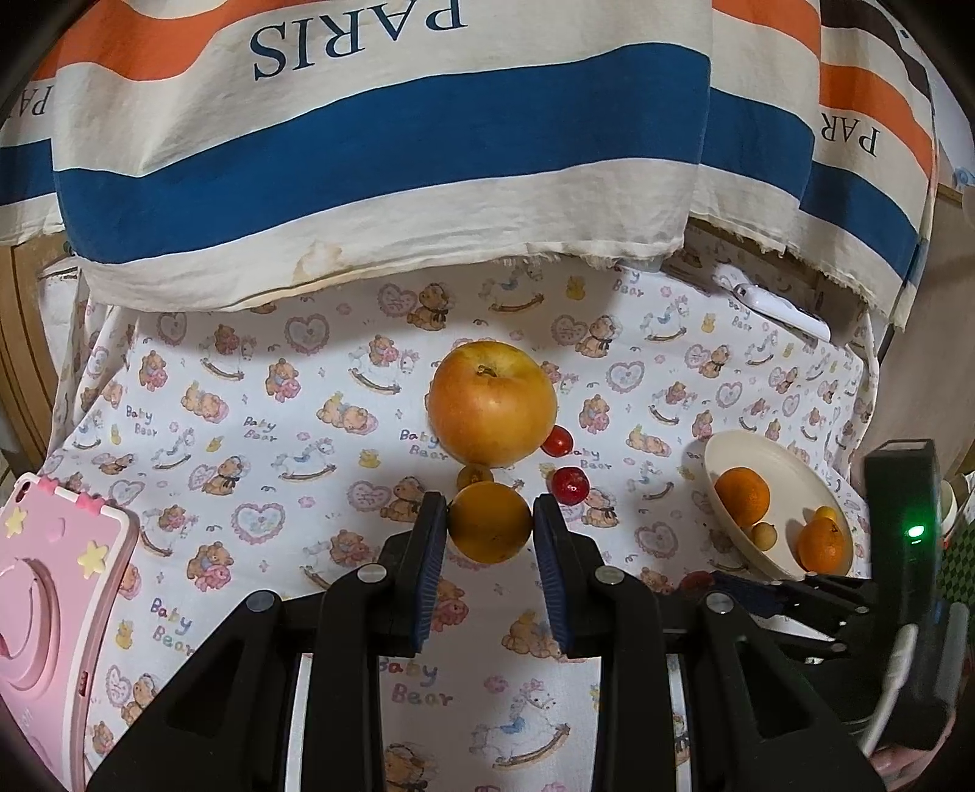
Operator: Flicking between left and right images of a stereo camera here, which would appear to jump less: the big yellow-red apple at (490, 403) or the small orange fruit at (489, 522)?
Robot: The big yellow-red apple
Operator: Under the rule 'ignore the big yellow-red apple at (490, 403) unless it is the nearer of it and the small orange fruit at (489, 522) to the lens', is the big yellow-red apple at (490, 403) ignored?
Robot: Yes
